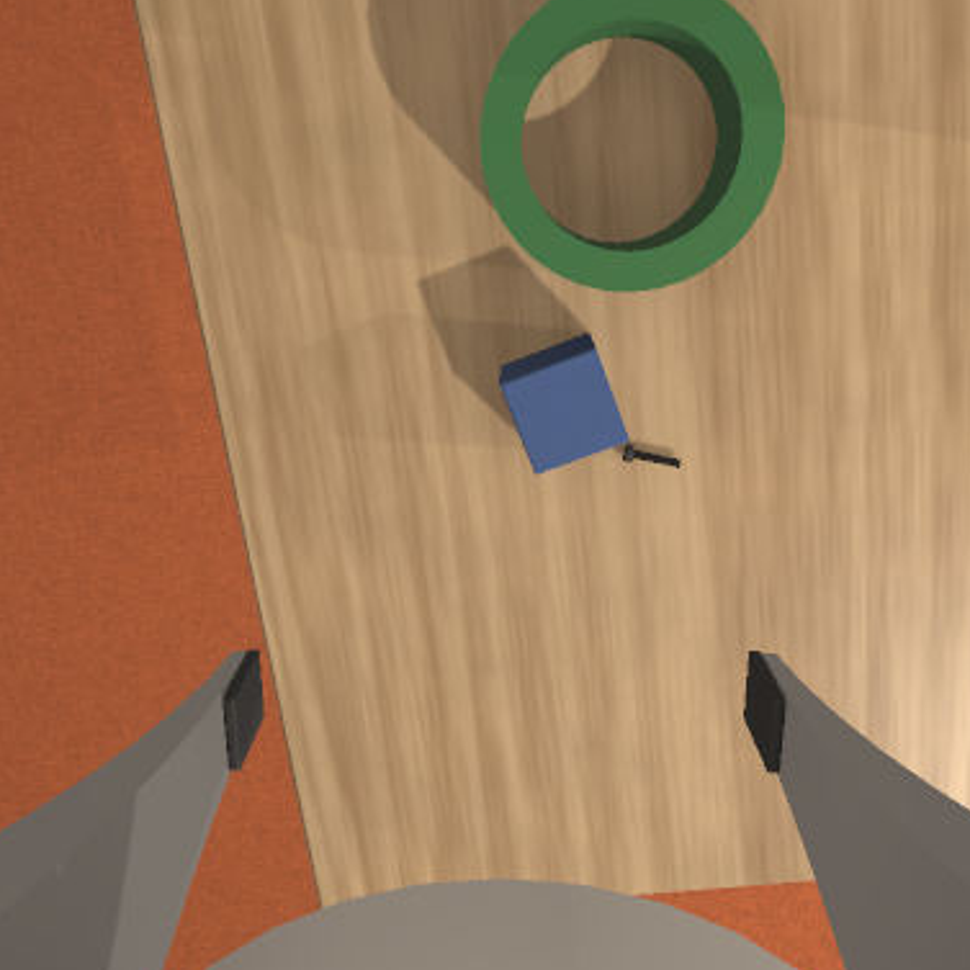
**In the wrist camera image, what side-to-side and up-down translation aligns the tool tip with the roll of tape located at (726, 86) (centimeters)?**
right by 7.7, up by 10.5

**What is the Euclidean distance from the gripper fingertips to the bolt located at (649, 456) (centimeters)? Digits only.**
27.6

**Does the block located at (562, 405) lie closer than 10cm to the tips of the claw? True or false?**
False.

**Tell me the sideways offset of point (479, 407) relative to the end effector. [centimeters]**
left by 1.0

**How far away along the pointing direction is the roll of tape located at (726, 86) from the gripper fingertips (centimeters)? Digits only.**
23.3

